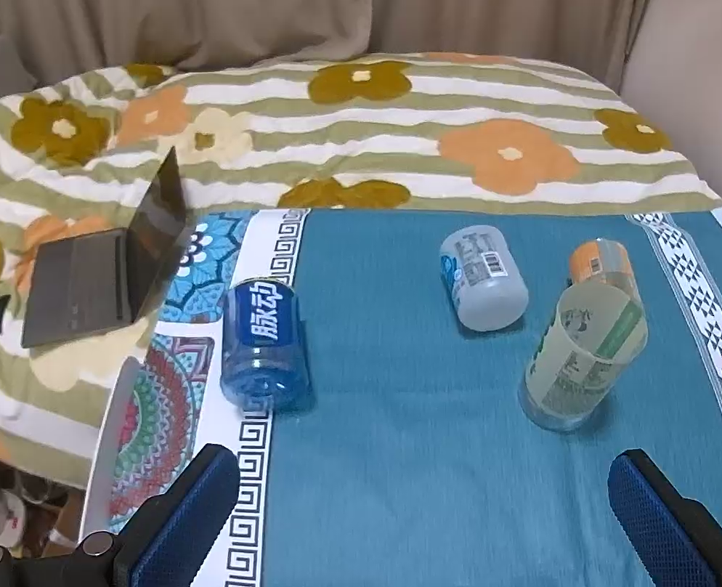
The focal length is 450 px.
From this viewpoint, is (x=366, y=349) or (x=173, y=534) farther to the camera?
(x=366, y=349)

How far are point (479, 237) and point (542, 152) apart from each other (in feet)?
2.059

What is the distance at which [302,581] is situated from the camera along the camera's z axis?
0.253m

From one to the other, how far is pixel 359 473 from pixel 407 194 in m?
0.586

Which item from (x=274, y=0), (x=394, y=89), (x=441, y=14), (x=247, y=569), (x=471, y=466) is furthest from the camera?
(x=441, y=14)

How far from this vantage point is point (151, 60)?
51.62 inches

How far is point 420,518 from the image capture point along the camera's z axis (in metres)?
0.277

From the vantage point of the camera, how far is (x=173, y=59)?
53.20 inches

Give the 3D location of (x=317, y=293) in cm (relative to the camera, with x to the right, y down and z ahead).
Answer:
(-4.0, 0.0, 41.2)

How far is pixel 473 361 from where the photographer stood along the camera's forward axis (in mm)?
357

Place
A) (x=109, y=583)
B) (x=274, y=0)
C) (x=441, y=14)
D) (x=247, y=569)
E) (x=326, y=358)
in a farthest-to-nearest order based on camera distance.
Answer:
(x=441, y=14) → (x=274, y=0) → (x=326, y=358) → (x=247, y=569) → (x=109, y=583)

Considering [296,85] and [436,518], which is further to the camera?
[296,85]

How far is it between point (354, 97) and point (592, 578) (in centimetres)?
105.0

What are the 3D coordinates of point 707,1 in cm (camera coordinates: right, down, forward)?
(89.1, -83.9, 75.0)

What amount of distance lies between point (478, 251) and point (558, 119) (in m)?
0.810

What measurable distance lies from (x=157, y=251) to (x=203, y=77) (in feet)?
2.200

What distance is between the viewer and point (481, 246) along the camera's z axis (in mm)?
358

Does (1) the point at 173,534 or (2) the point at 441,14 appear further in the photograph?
(2) the point at 441,14

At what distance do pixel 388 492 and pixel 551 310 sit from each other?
219 millimetres

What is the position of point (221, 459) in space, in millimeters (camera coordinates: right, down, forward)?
(-35, 40, 102)

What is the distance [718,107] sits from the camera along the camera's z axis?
2.714 feet

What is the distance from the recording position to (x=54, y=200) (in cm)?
84.3

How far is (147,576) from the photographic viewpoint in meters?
0.064
